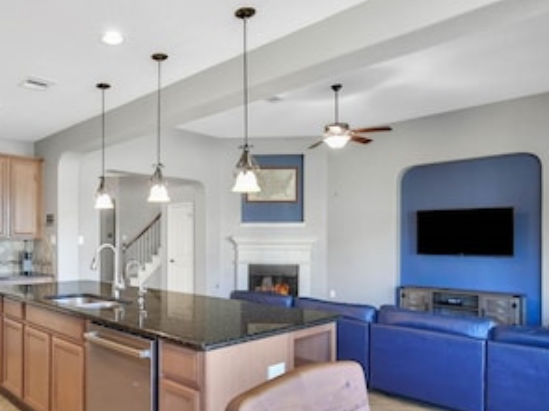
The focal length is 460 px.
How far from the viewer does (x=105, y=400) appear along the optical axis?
86.3 inches

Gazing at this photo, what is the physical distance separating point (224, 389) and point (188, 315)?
24.8 inches

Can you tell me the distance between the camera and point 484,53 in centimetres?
438

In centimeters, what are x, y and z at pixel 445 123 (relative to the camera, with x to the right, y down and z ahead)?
(191, -94, 652)

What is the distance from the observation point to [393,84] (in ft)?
16.2

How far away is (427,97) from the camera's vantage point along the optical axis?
554 cm

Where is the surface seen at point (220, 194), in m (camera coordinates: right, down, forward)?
(-0.87, -0.15, 6.96)

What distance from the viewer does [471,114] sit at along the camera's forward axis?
6.39m

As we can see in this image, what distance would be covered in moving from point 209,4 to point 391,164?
4519 millimetres

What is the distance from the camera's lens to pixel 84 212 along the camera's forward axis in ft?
17.8

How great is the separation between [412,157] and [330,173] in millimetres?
1054

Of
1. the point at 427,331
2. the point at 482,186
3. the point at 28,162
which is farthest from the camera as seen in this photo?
the point at 482,186

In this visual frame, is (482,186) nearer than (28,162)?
No

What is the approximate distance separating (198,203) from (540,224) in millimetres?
4004

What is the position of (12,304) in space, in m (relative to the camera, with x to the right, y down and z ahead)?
(-1.94, 0.73, 3.03)

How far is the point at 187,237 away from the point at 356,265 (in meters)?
2.42

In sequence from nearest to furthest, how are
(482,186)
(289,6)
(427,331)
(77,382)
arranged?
1. (77,382)
2. (289,6)
3. (427,331)
4. (482,186)

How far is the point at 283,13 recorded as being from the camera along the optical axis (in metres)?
2.92

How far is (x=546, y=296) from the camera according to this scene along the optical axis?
583 centimetres

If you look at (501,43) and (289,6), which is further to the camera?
(501,43)

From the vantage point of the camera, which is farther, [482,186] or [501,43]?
[482,186]

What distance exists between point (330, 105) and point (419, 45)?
2536mm

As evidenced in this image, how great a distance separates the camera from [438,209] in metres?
6.61
